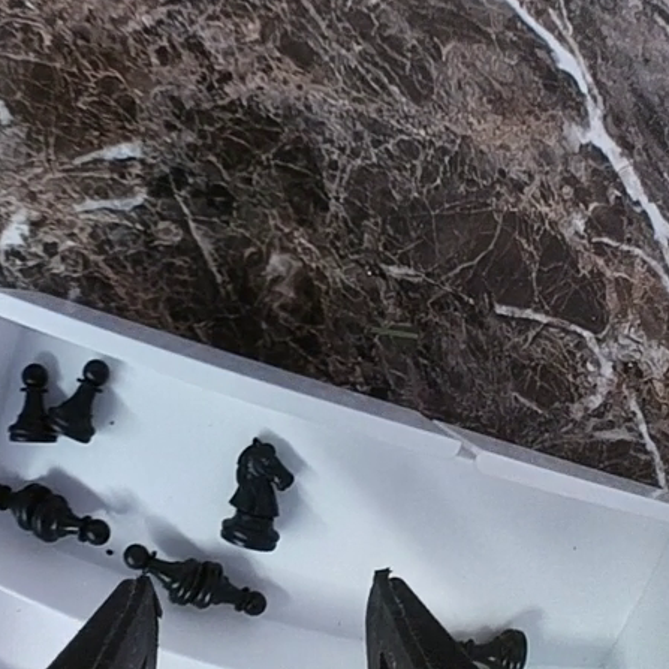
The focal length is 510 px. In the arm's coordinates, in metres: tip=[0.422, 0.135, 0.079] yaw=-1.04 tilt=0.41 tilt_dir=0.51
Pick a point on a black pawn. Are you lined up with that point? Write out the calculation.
Black pawn: pixel (195, 582)
Spot straight below the gripper: (260, 517)
Error right in the image: about -0.020 m
Error up in the image: about -0.023 m
Image right, in the arm's axes = (cos(yaw), sin(yaw)) = (cos(-1.04), sin(-1.04)) = (0.506, -0.862)
Image up, in the arm's axes = (-sin(yaw), cos(yaw)) = (0.862, 0.506)
Move = error right * image right + error up * image up = -0.020 * (0.506, -0.862) + (-0.023) * (0.862, 0.506) = (-0.030, 0.006) m
Target = tip + move = (0.422, 0.135) + (-0.030, 0.006) = (0.392, 0.141) m
Length of the move = sqrt((-0.030)^2 + 0.006^2) = 0.031 m
Lined up (within 0.02 m)? 0.031 >= 0.02, so no
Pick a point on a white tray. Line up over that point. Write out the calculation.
White tray: pixel (614, 570)
Spot straight below the gripper: (260, 517)
Error right in the image: about 0.137 m
Error up in the image: about -0.039 m
Image right, in the arm's axes = (cos(yaw), sin(yaw)) = (cos(-1.04), sin(-1.04)) = (0.506, -0.862)
Image up, in the arm's axes = (-sin(yaw), cos(yaw)) = (0.862, 0.506)
Move = error right * image right + error up * image up = 0.137 * (0.506, -0.862) + (-0.039) * (0.862, 0.506) = (0.036, -0.138) m
Target = tip + move = (0.422, 0.135) + (0.036, -0.138) = (0.458, -0.003) m
Length of the move = sqrt(0.036^2 + (-0.138)^2) = 0.143 m
Lined up before moving (within 0.02 m)? 0.143 >= 0.02, so no
